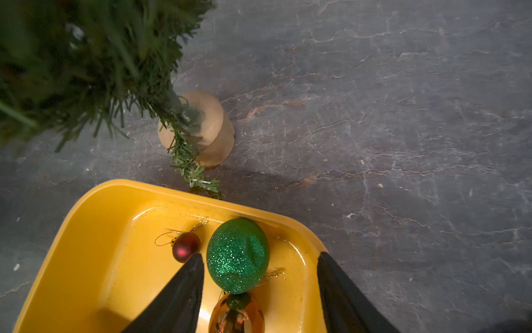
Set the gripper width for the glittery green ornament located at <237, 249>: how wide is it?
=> 2.1 in
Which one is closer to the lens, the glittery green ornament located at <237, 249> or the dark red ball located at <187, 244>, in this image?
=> the glittery green ornament
